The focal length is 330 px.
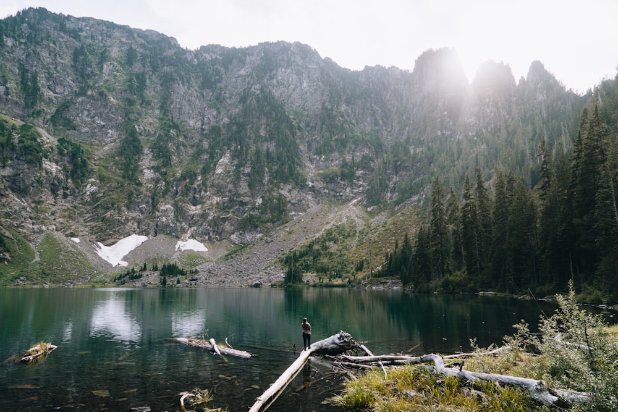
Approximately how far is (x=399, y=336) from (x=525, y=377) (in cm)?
2111

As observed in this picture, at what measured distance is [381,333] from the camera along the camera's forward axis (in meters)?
35.6

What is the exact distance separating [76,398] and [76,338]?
2281cm

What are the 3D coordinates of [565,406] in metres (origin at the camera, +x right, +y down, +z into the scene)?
(7.51, 5.88, 9.56)

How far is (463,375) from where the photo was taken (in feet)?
44.9

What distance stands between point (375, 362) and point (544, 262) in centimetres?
6036

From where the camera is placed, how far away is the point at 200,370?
73.7 ft

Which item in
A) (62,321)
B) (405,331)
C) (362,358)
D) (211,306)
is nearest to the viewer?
(362,358)

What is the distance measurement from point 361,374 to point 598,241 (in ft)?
161

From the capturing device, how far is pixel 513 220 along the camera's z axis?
73.3 meters

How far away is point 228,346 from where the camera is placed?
2984cm

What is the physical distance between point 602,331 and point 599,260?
5700cm

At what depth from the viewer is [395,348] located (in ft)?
91.4

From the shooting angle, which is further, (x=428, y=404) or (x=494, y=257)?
(x=494, y=257)

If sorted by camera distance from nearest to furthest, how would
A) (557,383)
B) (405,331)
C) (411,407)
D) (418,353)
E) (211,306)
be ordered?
(557,383) < (411,407) < (418,353) < (405,331) < (211,306)

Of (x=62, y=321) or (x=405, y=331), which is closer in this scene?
(x=405, y=331)

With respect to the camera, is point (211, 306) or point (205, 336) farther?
point (211, 306)

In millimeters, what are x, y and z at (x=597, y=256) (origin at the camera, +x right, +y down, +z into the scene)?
(46843, 8134, 53094)

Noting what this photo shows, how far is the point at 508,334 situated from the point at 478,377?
22375 millimetres

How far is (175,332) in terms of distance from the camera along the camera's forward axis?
39531mm

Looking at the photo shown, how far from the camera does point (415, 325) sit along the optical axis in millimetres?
40125

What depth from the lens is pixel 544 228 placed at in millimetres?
65312

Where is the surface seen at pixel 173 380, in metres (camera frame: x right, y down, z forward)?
(-8.34, 10.77, 20.19)
